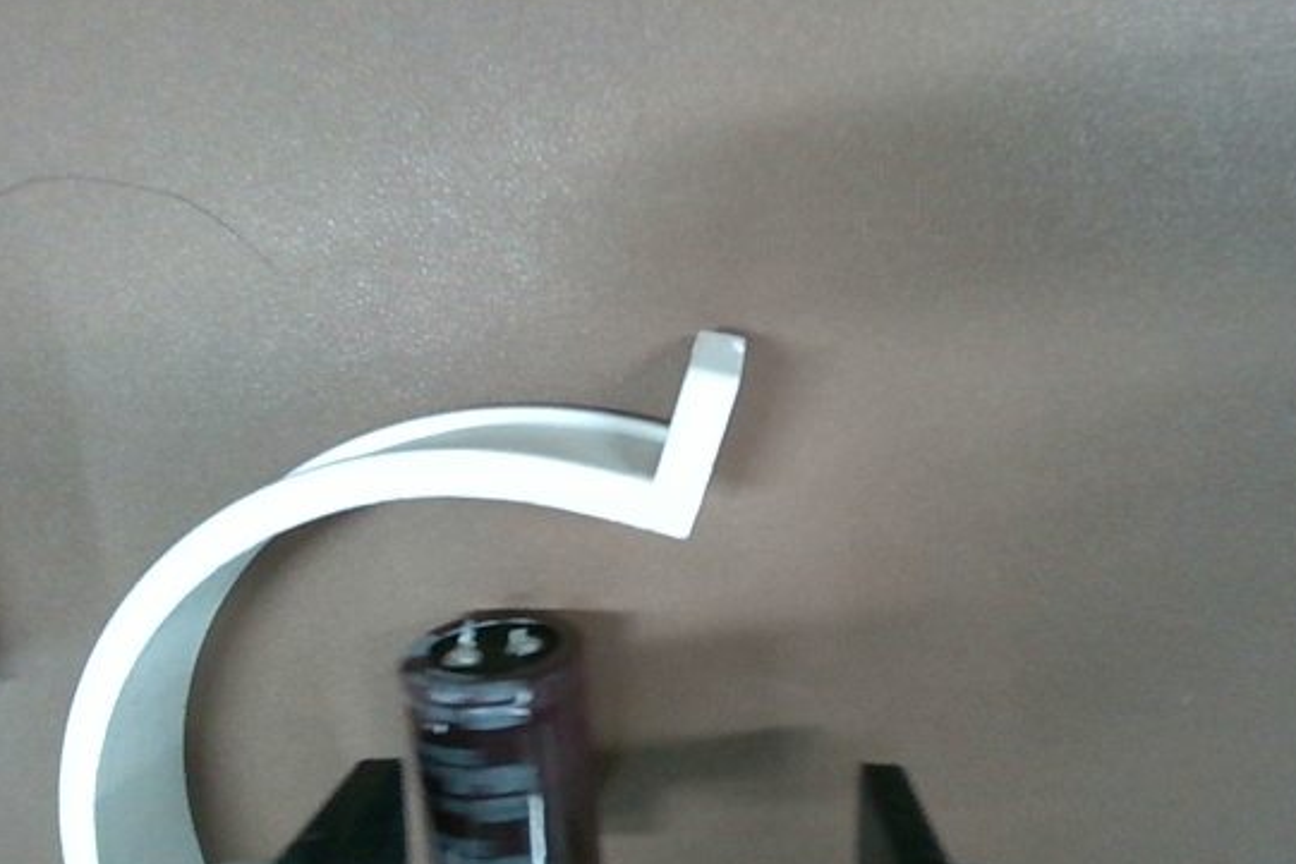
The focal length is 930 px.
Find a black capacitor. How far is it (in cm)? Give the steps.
Position in the image: (497, 676)
Endpoints: (423, 784), (593, 758)
Size in pixels = sqrt((593 - 423)**2 + (784 - 758)**2) = 172 px
Real size ~ 2.6 cm
Depth = focal length * real size / size in pixels = 930 * 2.6 / 172 = 14.1 cm
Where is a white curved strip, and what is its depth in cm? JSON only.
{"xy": [619, 467], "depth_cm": 13.4}
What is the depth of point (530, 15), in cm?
14.1
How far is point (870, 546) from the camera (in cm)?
15.8
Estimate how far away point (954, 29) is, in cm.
13.6
